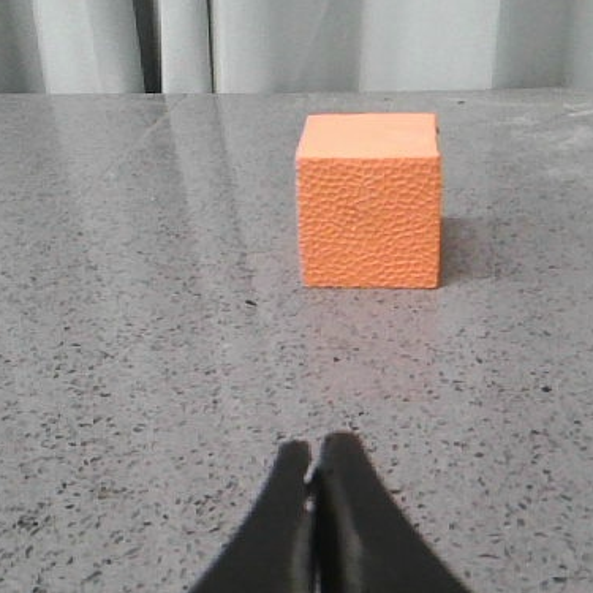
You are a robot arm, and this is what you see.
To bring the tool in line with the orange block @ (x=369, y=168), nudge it right.
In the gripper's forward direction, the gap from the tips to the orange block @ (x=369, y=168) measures 21 centimetres.
